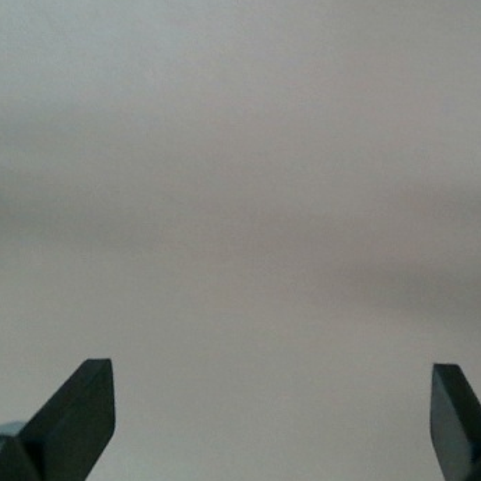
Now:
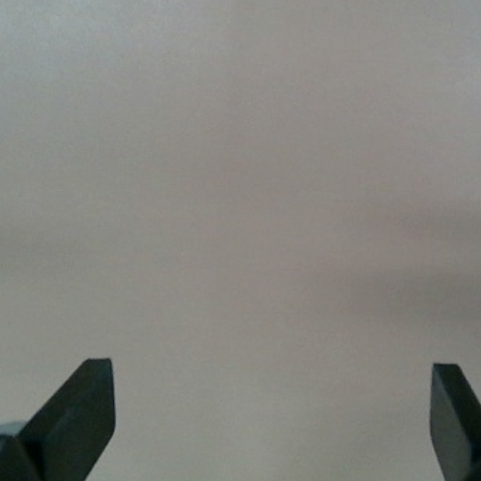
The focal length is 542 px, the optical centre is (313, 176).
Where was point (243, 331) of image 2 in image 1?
[334, 411]
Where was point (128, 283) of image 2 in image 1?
[214, 353]
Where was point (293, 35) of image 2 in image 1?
[410, 95]
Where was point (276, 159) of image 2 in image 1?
[383, 231]
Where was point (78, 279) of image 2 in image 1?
[162, 346]
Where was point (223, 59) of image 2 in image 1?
[330, 119]
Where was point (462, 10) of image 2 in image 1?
out of view
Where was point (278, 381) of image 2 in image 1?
[368, 467]
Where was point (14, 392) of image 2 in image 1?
hidden
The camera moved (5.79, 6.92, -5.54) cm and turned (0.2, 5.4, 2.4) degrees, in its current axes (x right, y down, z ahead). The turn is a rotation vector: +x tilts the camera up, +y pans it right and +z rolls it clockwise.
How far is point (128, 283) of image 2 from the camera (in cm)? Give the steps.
Same point in image 1: (214, 353)
Lens distortion: small
Without the rotation = (214, 353) rotated by (-0.2, -5.4, -2.4) degrees = (168, 364)
Shift in y = 364 - 283 = 81 px
Pixels from centre = 364 - 176 = 188 px
Depth = (focal length × move down - pixels from centre × move ahead) / shift = (542 × 6.92 - 188 × (-5.54)) / 81 = (3750.64 - (-1041.52)) / 81 = 4792.16 / 81 = 59.2 cm
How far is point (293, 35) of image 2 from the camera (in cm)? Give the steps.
Same point in image 1: (410, 95)
Lens distortion: small
Without the rotation = (410, 95) rotated by (-0.2, -5.4, -2.4) degrees = (355, 95)
Shift in x = 355 - 293 = 62 px
Pixels from centre = 355 - 313 = 42 px
Depth = (focal length × move right - pixels from centre × move ahead) / shift = (542 × 5.79 - 42 × (-5.54)) / 62 = (3138.18 - (-232.68)) / 62 = 3370.86 / 62 = 54.4 cm
